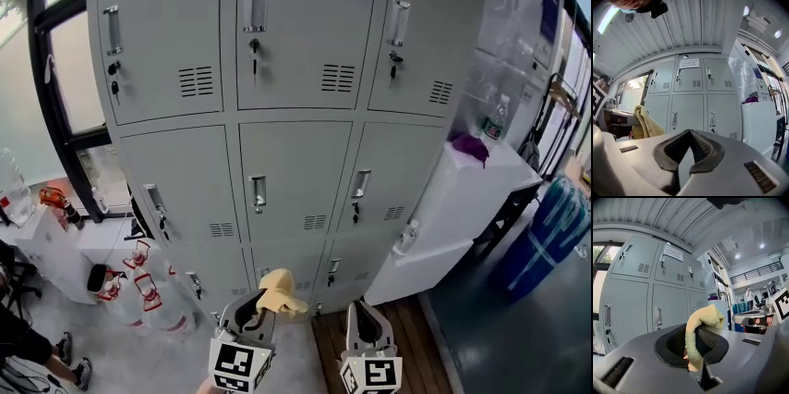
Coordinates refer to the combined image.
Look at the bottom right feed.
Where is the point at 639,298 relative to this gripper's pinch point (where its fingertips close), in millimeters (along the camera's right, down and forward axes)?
(-285, -37, 142)

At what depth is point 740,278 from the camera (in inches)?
191.90

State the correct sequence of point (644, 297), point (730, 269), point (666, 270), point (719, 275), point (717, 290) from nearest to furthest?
point (644, 297) < point (666, 270) < point (717, 290) < point (719, 275) < point (730, 269)

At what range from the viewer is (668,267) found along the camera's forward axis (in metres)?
0.417

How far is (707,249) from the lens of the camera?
4.260 feet

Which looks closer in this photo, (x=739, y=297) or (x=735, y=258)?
(x=735, y=258)

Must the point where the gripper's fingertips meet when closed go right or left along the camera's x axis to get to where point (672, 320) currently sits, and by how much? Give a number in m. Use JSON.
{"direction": "left", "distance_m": 0.124}

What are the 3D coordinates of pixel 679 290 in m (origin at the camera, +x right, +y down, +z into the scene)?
(-0.089, -0.044, 0.449)

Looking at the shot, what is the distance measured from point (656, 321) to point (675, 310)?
0.146 m

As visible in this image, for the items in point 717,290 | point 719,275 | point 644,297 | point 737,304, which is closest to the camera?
point 644,297

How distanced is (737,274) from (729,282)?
5.510 ft

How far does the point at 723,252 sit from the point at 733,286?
3.584 m

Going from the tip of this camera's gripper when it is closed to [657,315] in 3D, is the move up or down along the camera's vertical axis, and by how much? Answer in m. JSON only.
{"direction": "down", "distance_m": 0.061}

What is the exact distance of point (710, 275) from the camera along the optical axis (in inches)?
40.70

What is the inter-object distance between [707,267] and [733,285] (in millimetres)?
6132

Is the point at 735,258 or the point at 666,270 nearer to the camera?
the point at 666,270

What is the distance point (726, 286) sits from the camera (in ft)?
15.799

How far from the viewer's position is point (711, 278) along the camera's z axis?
1.041 m

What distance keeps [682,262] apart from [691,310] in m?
0.478

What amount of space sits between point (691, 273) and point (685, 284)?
0.139 m

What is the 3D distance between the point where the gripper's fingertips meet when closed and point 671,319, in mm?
296

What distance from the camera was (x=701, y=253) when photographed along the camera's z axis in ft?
4.760

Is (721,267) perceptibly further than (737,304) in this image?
Yes

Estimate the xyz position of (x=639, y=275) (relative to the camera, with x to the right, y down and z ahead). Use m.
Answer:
(-0.311, -0.122, 0.265)

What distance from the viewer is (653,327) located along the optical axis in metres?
0.269

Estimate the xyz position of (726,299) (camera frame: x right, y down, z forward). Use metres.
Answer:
(2.677, 0.243, 3.968)

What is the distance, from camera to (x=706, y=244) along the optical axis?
3.769 feet
